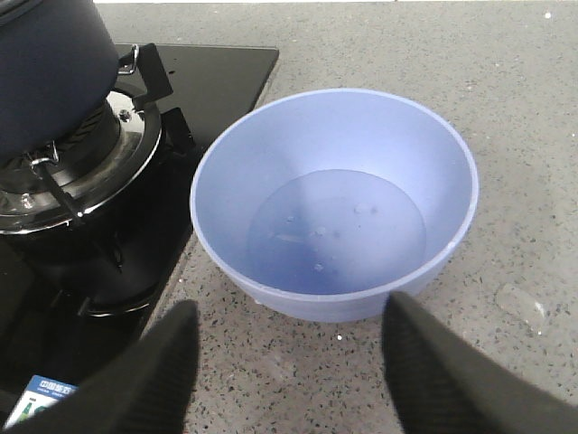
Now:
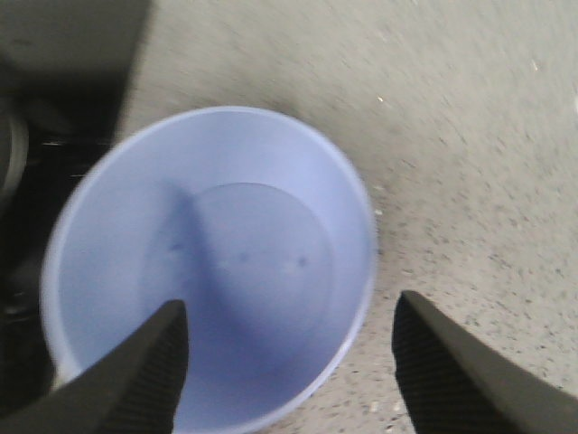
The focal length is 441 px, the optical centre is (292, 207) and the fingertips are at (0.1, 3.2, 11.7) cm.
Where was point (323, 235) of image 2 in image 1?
[417, 215]
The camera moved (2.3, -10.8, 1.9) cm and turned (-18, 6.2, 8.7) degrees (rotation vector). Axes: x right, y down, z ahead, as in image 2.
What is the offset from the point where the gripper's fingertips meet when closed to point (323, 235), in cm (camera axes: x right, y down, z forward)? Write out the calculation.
Match in image 1: (417, 215)
Lens distortion: small
With the camera's turn undone = (417, 215) rotated by (18, -6.2, -8.7) degrees = (361, 58)
Shift in y = 58 - 235 = -177 px
Pixels from centre = 58 - 207 = -149 px
Depth = (focal length * move down - pixels from centre * move ahead) / shift = (441 * (-10.8) - (-149) * 1.9) / (-177) = (-4762.8 - (-283.1)) / (-177) = -4479.7 / (-177) = 25.3 cm
Right of the camera = (x - centre x) * depth / focal length = (323 - 292) * 25.3 / 441 = 1.8 cm
Down from the camera = (y - centre y) * depth / focal length = (235 - 207) * 25.3 / 441 = 1.6 cm
From the fingertips = (right, down, depth) - fingertips = (1.8, 1.6, 25.3) - (0.1, 3.2, 11.7) = (1.7, -1.6, 13.6) cm
Would the fingertips close on that exact spot? no
